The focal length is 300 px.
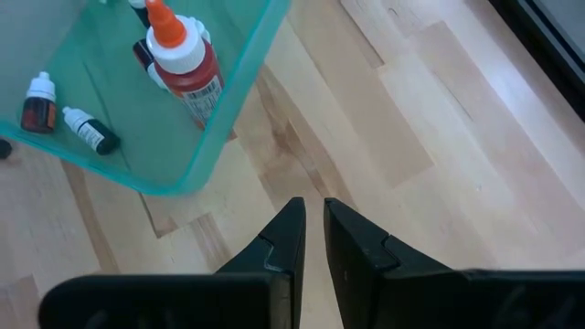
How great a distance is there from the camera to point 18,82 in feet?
0.804

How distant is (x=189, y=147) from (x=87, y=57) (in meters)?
0.123

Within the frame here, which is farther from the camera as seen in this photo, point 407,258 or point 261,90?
point 261,90

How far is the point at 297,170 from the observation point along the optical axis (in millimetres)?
239

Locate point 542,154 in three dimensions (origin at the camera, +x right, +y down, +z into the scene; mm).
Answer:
(212, -8, 249)

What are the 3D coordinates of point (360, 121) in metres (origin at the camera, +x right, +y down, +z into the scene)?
(0.058, -0.036, 0.251)

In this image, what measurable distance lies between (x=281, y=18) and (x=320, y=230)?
0.626 feet

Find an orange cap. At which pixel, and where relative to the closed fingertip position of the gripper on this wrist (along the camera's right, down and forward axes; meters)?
(168, 29), offset (-0.070, -0.084, 0.035)

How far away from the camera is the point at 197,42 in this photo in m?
0.154

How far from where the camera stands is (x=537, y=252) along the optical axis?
23.0 cm

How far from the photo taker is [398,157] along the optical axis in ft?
0.801

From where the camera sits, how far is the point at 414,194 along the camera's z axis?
0.237 metres

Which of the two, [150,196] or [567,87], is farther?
[567,87]

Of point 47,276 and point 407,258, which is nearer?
point 407,258

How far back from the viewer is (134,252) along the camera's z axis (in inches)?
8.63

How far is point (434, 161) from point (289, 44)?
16.0cm

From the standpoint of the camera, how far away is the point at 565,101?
0.860 ft

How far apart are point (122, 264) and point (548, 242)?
327mm
